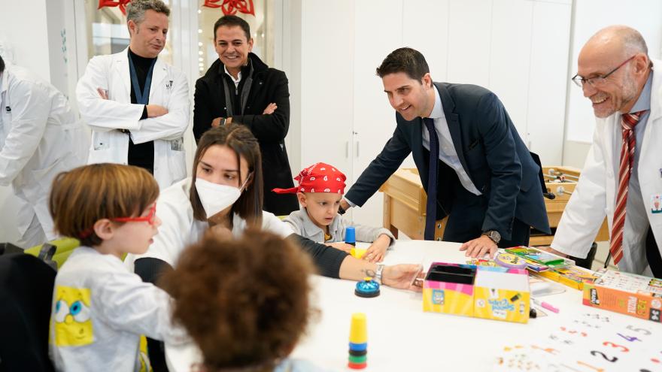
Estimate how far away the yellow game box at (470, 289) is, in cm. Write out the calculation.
Opposite edges: (423, 284), (530, 297)
Real span across the view ≈ 28.9 cm
Apparent span = √((530 - 423)² + (297 - 284)²) = 108 px
Focal length ≈ 500 px
Distance = focal length · real span / apparent span = 500 · 28.9 / 108 = 133.8 cm
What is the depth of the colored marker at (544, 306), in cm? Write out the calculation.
Opposite edges: (531, 300), (559, 311)
Real span across the view ≈ 8.6 cm
Apparent span = √((559 - 531)² + (311 - 300)²) = 30 px
Distance = focal length · real span / apparent span = 500 · 8.6 / 30 = 143.3 cm
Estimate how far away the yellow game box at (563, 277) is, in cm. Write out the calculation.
Opposite edges: (537, 273), (595, 276)
Real span across the view ≈ 18.8 cm
Apparent span = √((595 - 537)² + (276 - 273)²) = 58 px
Distance = focal length · real span / apparent span = 500 · 18.8 / 58 = 162.1 cm
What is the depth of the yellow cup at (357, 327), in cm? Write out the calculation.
Opposite edges: (358, 312), (358, 343)
Real span across the view ≈ 6.7 cm
Apparent span = 343 - 312 = 31 px
Distance = focal length · real span / apparent span = 500 · 6.7 / 31 = 108.1 cm
